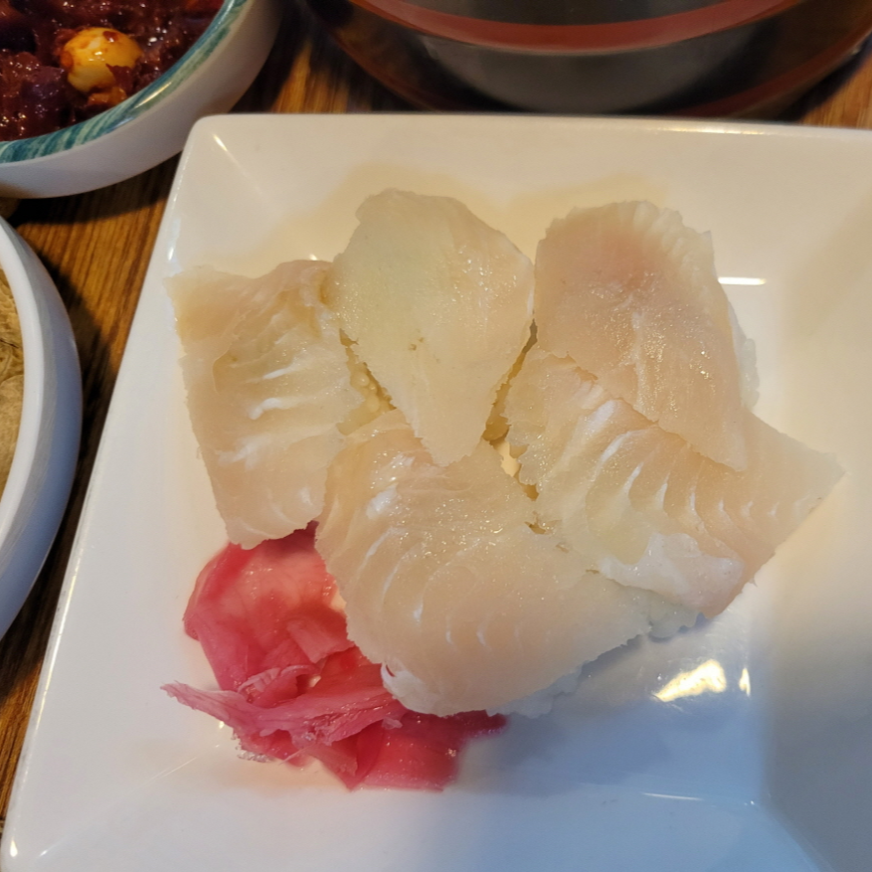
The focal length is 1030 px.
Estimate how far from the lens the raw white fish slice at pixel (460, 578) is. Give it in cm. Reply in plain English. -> In this image, the depth of the raw white fish slice at pixel (460, 578) is roughly 23.5cm.
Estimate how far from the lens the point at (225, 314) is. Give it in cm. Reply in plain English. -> In this image, the depth of the point at (225, 314) is roughly 25.8cm.
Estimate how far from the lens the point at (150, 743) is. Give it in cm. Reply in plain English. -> In this image, the depth of the point at (150, 743) is roughly 25.3cm.
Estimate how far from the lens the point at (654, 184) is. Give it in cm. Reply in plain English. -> In this image, the depth of the point at (654, 184) is roughly 27.6cm.
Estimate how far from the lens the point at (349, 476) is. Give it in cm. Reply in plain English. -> In this image, the depth of the point at (349, 476) is roughly 24.6cm.
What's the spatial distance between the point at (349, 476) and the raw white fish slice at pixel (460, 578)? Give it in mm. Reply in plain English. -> The distance from the point at (349, 476) to the raw white fish slice at pixel (460, 578) is 36mm.
